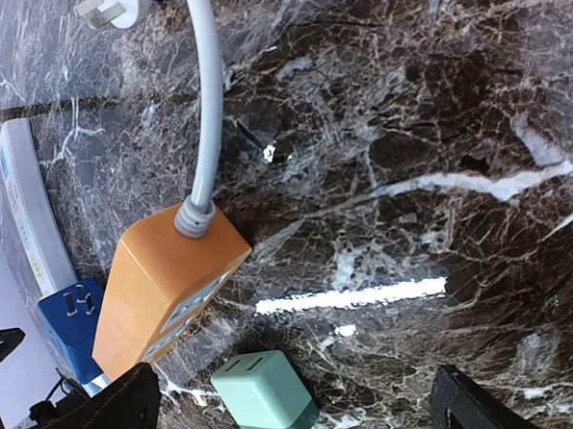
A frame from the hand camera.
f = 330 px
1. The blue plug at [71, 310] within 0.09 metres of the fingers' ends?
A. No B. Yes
A. No
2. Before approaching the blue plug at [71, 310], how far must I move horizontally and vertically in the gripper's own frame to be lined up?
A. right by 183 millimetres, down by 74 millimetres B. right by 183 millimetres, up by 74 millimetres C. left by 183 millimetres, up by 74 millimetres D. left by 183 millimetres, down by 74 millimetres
D. left by 183 millimetres, down by 74 millimetres
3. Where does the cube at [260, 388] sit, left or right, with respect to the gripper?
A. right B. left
B. left
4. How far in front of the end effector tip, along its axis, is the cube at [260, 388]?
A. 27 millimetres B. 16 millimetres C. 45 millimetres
A. 27 millimetres
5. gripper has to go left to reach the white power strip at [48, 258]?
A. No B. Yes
B. Yes
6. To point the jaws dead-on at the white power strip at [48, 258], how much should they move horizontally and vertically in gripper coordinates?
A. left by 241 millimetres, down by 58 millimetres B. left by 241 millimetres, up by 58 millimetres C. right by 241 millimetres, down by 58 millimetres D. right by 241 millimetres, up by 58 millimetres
A. left by 241 millimetres, down by 58 millimetres
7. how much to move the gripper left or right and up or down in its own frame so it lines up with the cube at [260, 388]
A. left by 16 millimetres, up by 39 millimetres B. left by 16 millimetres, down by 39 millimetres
B. left by 16 millimetres, down by 39 millimetres
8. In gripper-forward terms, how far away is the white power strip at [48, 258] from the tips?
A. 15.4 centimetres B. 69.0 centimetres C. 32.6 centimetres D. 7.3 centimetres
A. 15.4 centimetres
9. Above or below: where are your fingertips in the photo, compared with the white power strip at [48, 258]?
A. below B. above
A. below
